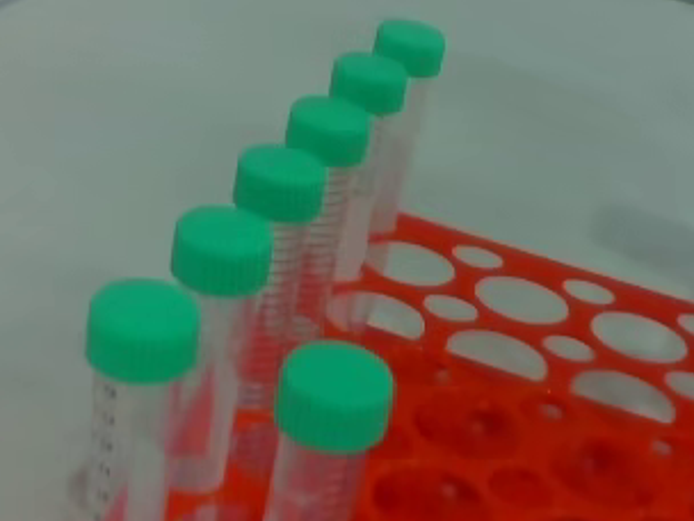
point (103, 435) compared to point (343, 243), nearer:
point (103, 435)
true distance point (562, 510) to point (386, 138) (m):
0.122
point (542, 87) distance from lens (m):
0.720
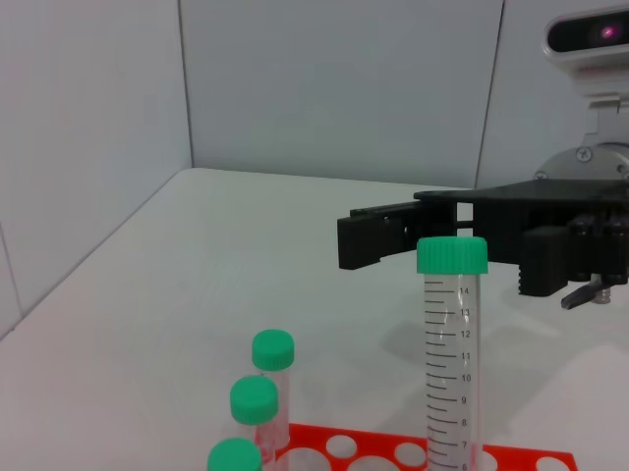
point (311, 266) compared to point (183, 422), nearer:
point (183, 422)
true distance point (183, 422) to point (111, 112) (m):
0.340
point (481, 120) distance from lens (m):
0.758
